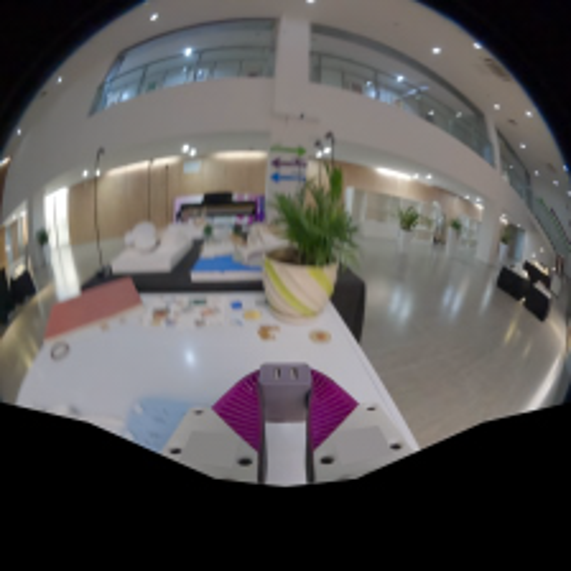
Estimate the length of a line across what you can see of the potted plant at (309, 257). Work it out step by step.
True size ≈ 32.6 cm
Endpoints: (309, 179), (309, 317)
Size in the image = 317 − 179 = 138 px
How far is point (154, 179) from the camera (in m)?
4.61
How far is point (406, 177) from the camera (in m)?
5.11
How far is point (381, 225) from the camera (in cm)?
563.0
